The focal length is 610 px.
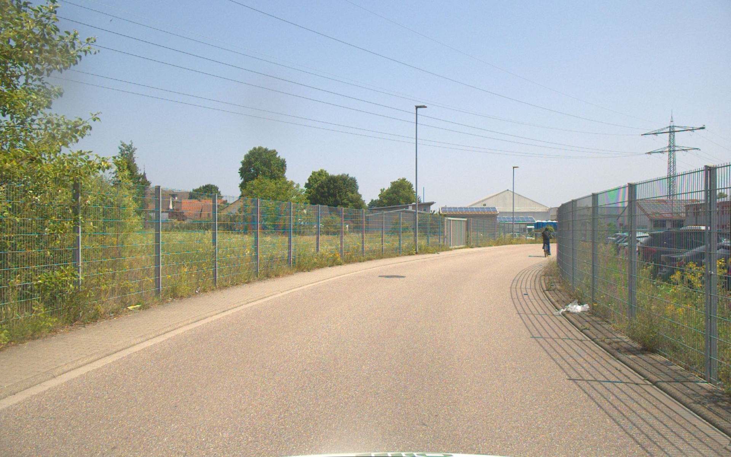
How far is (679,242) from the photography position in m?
7.06

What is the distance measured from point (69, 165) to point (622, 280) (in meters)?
8.11

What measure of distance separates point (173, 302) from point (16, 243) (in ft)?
13.0

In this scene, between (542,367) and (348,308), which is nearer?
(542,367)

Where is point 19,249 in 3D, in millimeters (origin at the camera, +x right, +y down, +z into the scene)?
(-4735, 313, 8277)

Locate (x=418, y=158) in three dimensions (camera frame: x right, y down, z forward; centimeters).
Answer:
(249, -335, 3290)

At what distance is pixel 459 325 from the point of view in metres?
9.61

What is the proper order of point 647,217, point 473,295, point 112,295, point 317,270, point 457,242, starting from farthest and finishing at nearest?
point 457,242, point 317,270, point 473,295, point 112,295, point 647,217

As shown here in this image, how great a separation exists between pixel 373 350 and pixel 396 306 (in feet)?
14.0

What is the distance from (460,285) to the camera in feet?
53.4

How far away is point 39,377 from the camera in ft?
19.5

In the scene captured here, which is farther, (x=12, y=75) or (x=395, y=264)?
(x=395, y=264)

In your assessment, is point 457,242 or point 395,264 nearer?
point 395,264

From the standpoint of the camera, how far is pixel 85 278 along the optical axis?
881cm

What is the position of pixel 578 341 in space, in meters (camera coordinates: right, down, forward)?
(2.83, 1.52, 8.39)

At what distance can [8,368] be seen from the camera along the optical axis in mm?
6185

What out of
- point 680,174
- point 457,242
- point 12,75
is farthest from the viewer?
point 457,242

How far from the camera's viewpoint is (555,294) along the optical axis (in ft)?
46.4

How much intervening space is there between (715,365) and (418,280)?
11.5 meters

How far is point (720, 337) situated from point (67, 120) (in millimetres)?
8539

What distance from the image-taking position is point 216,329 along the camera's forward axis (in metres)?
8.93

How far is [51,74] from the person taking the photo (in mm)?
9316

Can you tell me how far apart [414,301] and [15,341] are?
7.34 m
